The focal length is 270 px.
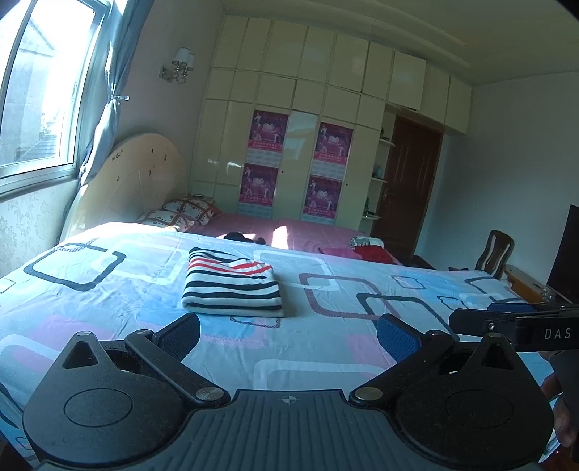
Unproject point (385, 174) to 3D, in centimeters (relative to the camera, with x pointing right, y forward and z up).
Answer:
(128.4, 346.3, 103.8)

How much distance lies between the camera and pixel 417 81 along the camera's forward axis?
257.6 cm

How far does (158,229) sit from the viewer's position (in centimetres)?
95.3

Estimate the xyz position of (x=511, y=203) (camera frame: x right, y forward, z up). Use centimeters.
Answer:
(229.8, 211.7, 49.4)

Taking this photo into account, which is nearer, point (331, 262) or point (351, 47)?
point (331, 262)

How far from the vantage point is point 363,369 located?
46.8 cm

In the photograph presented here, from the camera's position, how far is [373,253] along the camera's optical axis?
1.891 metres

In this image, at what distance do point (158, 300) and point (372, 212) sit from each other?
3.389 meters

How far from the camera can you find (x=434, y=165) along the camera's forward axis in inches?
136.00

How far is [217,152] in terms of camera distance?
109.98 inches

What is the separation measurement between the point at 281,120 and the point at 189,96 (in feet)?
3.371

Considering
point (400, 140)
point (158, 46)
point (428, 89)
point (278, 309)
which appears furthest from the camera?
point (400, 140)

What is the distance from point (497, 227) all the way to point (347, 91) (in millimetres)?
2236

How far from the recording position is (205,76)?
7.802 feet

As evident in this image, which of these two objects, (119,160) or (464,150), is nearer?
(119,160)

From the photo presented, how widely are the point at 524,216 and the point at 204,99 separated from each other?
11.714 feet

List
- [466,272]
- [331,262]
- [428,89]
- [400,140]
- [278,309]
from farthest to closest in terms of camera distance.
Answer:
[400,140] → [428,89] → [466,272] → [331,262] → [278,309]

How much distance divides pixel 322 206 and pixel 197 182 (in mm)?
1460

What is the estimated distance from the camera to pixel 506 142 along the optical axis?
2.138m

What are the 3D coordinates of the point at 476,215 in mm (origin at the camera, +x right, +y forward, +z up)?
(2209, 2691, 432)

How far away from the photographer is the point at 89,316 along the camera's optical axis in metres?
0.415

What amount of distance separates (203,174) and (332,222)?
1.587 meters

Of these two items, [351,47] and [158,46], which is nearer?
[158,46]
